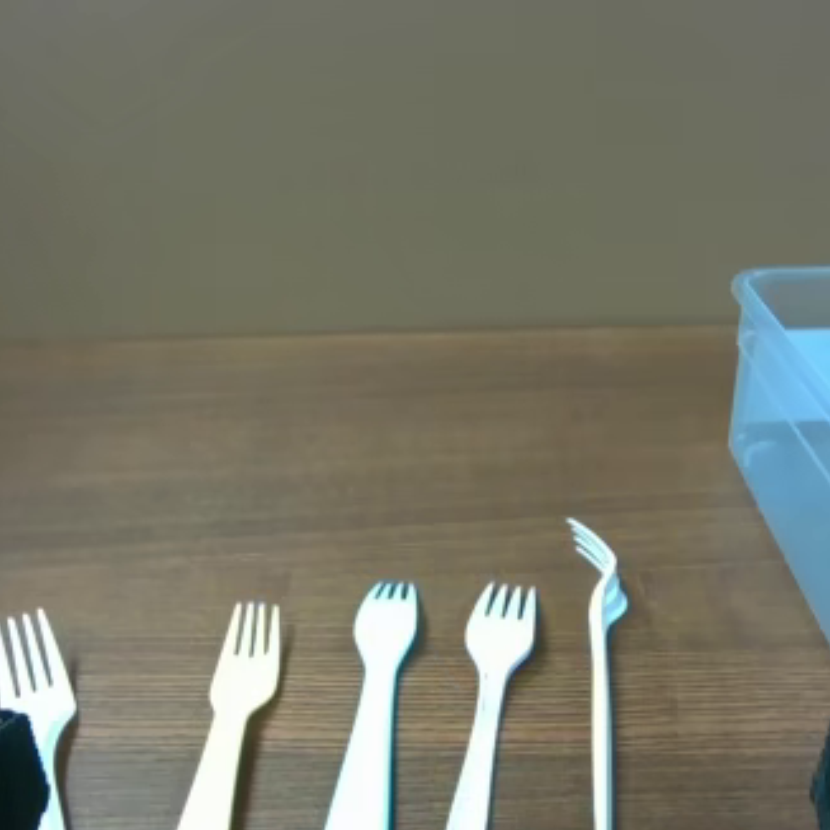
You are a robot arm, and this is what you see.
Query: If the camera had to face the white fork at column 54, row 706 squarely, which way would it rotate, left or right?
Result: left
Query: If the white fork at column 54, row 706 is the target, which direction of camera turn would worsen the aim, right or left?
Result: right
